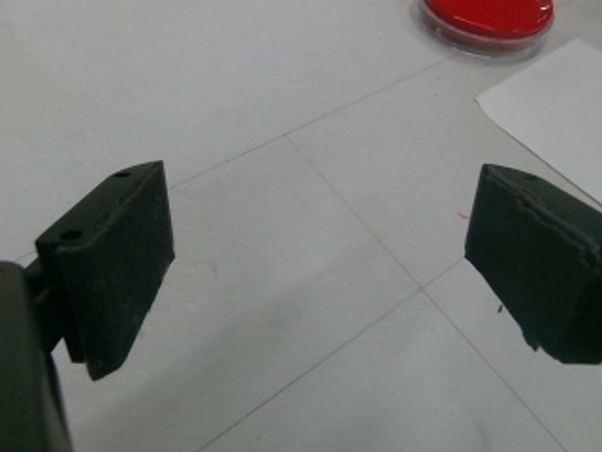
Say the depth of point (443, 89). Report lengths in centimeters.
21.6 cm.
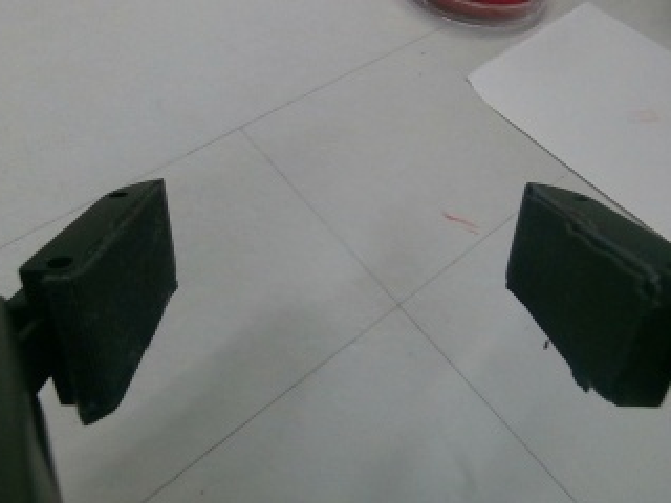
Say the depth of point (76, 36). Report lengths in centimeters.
19.2 cm.
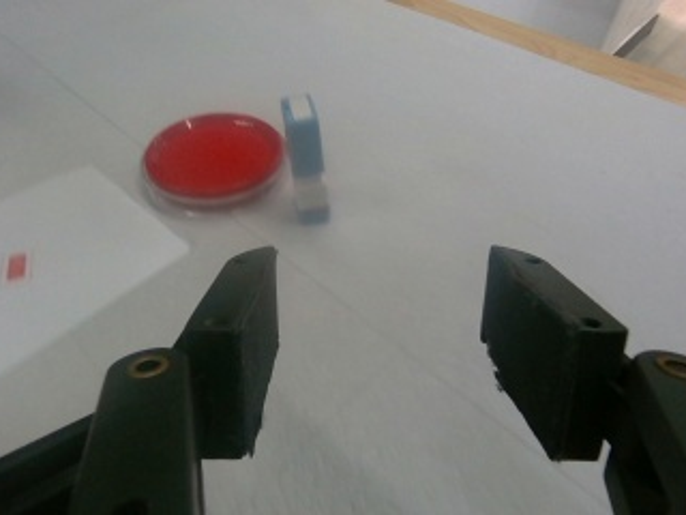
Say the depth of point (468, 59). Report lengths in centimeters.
37.3 cm.
